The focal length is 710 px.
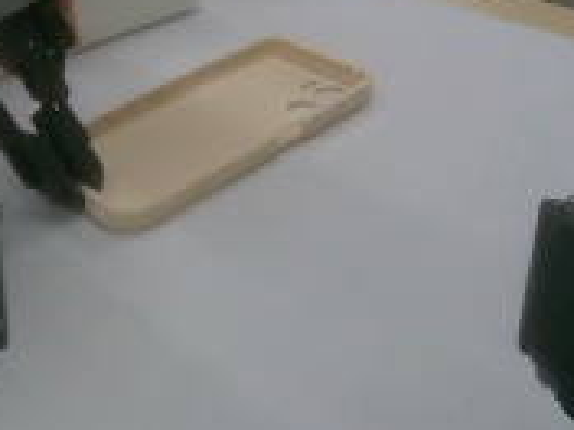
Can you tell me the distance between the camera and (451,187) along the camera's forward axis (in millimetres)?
323

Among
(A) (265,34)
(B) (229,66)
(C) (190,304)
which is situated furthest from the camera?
(A) (265,34)

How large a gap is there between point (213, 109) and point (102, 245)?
0.12m

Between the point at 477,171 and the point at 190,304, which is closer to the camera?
the point at 190,304

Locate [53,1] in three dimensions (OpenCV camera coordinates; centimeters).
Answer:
(-9.3, -8.5, 27.0)

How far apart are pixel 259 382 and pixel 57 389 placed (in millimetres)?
67

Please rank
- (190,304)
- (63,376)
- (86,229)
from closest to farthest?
(63,376) → (190,304) → (86,229)

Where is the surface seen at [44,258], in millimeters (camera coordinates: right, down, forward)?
(-99, 18, 280)

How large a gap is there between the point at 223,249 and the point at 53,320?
2.87 inches

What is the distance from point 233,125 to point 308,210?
0.08 m

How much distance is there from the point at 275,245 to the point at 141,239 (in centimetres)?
5.5

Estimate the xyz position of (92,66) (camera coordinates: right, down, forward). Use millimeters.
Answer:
(-119, -91, 419)

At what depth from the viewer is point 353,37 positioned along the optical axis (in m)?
0.45

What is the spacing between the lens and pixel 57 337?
0.25 metres

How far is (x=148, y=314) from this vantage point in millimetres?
258

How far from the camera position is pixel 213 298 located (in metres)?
0.27

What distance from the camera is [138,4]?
1.460ft

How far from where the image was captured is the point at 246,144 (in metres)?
0.35

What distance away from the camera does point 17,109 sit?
1.243 ft

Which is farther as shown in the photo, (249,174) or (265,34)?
(265,34)

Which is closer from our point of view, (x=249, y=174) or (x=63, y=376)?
(x=63, y=376)

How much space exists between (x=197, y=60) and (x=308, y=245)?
0.600 feet

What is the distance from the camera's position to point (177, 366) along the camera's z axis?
0.24 m
